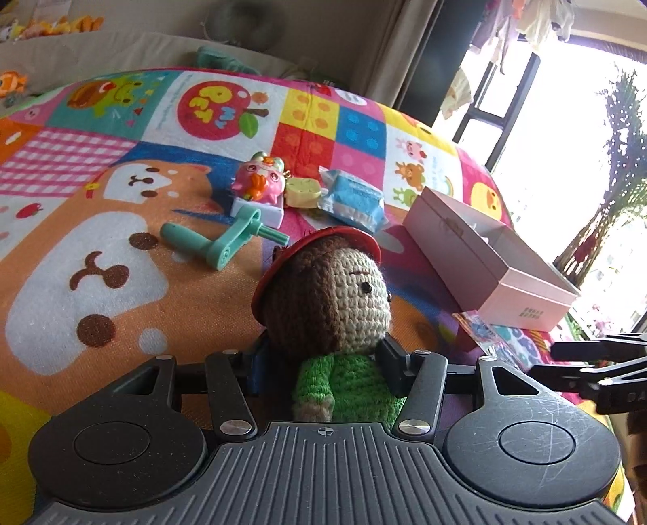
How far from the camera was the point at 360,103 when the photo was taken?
1.776 feet

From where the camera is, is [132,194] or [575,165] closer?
[132,194]

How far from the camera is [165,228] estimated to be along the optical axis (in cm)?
19.4

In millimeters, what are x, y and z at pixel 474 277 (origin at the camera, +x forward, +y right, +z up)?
(278, 151, -11)

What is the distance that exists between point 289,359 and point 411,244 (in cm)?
29.3

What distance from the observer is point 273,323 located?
12.2cm

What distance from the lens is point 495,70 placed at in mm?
2316

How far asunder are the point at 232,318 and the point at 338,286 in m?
0.081

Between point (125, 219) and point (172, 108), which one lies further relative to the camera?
point (172, 108)

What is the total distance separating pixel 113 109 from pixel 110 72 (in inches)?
32.02

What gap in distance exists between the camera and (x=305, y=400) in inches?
4.05

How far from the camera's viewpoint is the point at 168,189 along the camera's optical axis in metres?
0.262

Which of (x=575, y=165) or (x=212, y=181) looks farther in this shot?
(x=575, y=165)

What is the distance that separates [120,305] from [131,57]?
1.192 metres

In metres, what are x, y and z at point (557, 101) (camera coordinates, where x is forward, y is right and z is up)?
(1.718, 2.014, 1.430)

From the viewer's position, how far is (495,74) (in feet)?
7.694

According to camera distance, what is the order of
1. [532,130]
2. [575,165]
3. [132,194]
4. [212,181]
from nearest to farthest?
[132,194], [212,181], [575,165], [532,130]

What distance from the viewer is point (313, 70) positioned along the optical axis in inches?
39.75

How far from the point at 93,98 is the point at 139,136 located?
142 millimetres

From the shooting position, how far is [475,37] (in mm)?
1615

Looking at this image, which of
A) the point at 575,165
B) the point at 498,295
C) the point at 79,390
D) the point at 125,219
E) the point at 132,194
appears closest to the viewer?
the point at 79,390

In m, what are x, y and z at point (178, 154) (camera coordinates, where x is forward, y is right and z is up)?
(0.344, -0.191, 0.147)

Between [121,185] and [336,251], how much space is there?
24.2 cm
